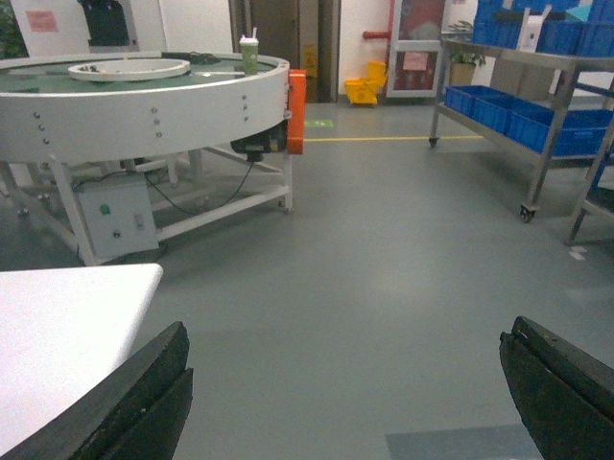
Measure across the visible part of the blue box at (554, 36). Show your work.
True span ~ 23.3 cm
Edge pixels: (540, 36), (579, 38)
Span in the image = sqrt((579 - 540)**2 + (38 - 36)**2) = 39 px
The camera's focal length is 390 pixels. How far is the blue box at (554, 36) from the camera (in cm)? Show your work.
Distance from the camera = focal length * true span / span in the image = 390 * 23.3 / 39 = 233.0 cm
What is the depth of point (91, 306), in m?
0.501
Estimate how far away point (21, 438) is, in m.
0.347
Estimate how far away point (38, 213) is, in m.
2.058
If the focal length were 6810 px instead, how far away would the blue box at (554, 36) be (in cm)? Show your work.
Distance from the camera = focal length * true span / span in the image = 6810 * 23.3 / 39 = 4068.5 cm
